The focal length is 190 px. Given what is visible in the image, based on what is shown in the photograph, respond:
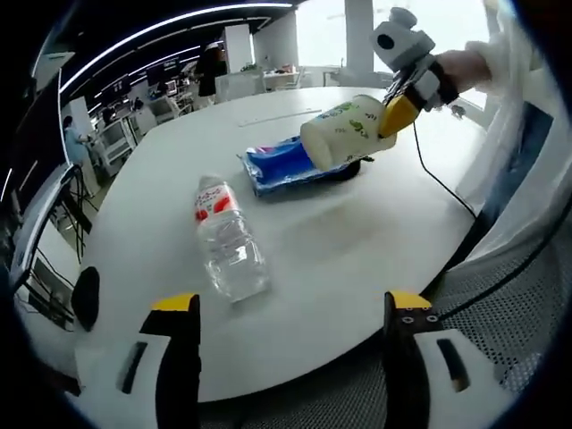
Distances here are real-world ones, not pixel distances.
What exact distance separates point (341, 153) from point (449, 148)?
1.652 feet

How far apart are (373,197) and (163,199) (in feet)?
1.15

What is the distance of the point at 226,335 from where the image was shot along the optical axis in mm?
136

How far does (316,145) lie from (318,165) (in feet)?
0.07

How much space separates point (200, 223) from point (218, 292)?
71 mm

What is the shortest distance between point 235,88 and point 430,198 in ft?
5.58

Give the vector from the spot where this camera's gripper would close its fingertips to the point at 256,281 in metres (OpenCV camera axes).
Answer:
(-0.028, 0.009, 0.030)

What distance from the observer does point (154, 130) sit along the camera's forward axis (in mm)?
731

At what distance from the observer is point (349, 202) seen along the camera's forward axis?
24.8 cm

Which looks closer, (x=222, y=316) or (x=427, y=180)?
(x=222, y=316)

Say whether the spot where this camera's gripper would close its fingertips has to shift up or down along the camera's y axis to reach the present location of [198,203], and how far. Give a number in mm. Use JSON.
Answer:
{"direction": "up", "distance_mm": 60}

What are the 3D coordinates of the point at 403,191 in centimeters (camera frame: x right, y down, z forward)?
(17.4, -3.3, 25.9)

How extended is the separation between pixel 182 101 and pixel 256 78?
1.73 metres

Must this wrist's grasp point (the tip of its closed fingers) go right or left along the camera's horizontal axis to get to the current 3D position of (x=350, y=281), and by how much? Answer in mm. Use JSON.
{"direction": "right", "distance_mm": 59}

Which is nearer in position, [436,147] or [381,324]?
[381,324]

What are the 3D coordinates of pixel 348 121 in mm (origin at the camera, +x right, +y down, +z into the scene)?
(49, -80, 149)

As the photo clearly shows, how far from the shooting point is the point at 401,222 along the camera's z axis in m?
0.22

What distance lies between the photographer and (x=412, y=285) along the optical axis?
0.16 meters

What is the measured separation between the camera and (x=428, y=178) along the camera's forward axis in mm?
285

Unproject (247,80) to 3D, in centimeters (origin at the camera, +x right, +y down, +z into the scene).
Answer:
(-40.4, -117.1, 134.9)

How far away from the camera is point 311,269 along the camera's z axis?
0.599 feet

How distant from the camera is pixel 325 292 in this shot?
164 millimetres

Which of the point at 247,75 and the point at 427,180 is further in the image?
the point at 247,75

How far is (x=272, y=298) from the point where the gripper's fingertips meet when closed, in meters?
0.05

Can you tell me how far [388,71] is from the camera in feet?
6.21

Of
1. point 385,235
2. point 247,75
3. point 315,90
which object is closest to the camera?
point 385,235

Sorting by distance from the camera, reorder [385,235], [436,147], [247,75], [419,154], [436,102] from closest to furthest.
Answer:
1. [436,102]
2. [385,235]
3. [419,154]
4. [436,147]
5. [247,75]
